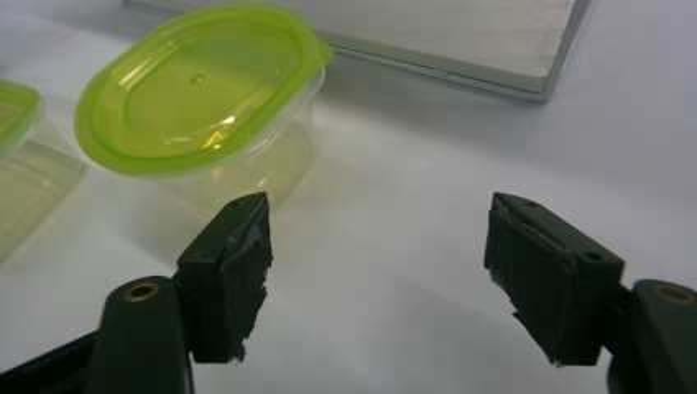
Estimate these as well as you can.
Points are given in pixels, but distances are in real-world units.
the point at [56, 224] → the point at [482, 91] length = 25.6 cm
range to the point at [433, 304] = 14.2 cm
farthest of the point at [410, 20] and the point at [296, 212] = The point at [410, 20]
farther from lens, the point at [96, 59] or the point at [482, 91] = The point at [96, 59]
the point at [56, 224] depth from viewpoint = 20.7 cm
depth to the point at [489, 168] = 17.2 cm
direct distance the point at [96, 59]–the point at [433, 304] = 33.2 cm
